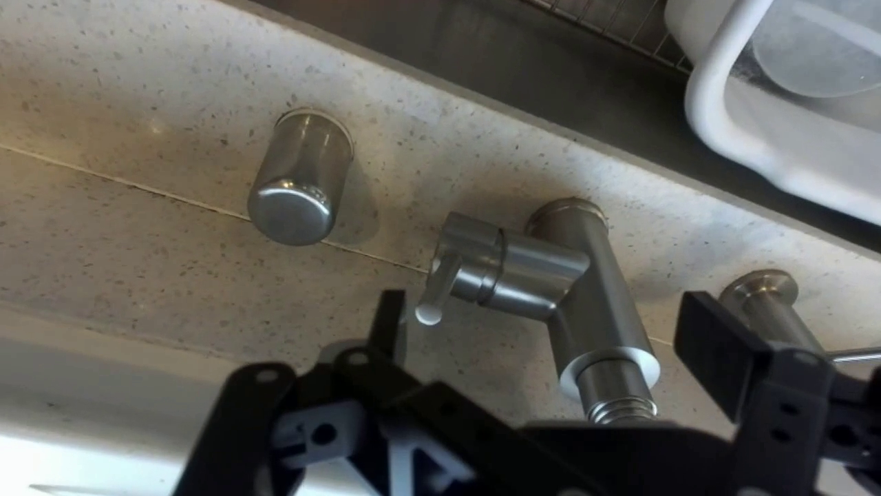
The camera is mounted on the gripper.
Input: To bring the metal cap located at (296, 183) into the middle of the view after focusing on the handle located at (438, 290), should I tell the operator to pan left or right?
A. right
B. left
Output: B. left
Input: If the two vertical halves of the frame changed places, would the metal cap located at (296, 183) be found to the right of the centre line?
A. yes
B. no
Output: A. yes
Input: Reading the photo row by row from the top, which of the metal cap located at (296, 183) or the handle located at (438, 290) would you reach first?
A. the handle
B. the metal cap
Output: B. the metal cap
